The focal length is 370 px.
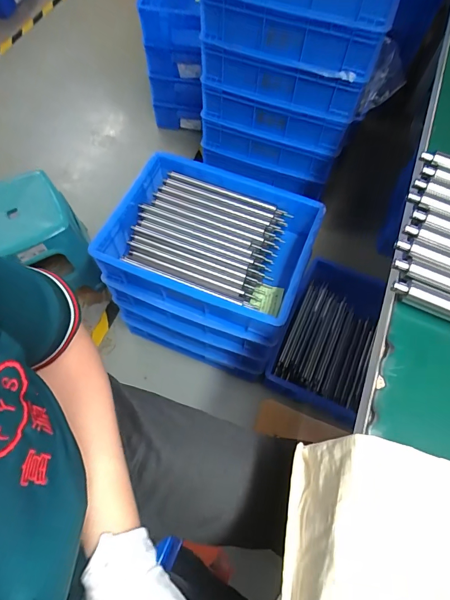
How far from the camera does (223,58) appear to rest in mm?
857

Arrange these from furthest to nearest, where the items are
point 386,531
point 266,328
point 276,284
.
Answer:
point 276,284 > point 266,328 > point 386,531

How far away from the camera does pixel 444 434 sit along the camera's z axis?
277 millimetres

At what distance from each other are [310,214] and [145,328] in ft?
1.666

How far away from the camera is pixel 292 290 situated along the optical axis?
27.60 inches

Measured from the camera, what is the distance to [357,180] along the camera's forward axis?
1.303 m

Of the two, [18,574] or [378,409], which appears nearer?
[18,574]

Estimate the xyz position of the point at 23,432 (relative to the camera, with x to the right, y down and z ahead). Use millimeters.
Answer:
(-107, 70, 197)

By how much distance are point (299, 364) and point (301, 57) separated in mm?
723

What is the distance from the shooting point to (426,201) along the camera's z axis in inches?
13.62

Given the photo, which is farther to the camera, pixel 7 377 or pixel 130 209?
pixel 130 209

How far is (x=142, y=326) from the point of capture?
97.8cm

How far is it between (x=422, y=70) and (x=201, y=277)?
2.986 ft

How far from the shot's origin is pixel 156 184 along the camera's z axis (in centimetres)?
83.9

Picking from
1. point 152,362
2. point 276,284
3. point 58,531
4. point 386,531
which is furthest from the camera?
point 152,362

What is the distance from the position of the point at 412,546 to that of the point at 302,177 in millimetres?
982

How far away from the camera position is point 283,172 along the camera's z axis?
1091mm

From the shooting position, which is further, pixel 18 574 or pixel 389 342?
pixel 389 342

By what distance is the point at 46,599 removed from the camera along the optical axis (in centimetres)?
19.5

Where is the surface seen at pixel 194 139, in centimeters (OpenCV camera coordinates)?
(-12.0, -62.2, 144.6)

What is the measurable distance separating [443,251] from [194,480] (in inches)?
13.02

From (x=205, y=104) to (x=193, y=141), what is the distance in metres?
0.461

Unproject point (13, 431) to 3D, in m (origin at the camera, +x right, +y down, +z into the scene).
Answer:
(-0.110, 0.068, 0.192)
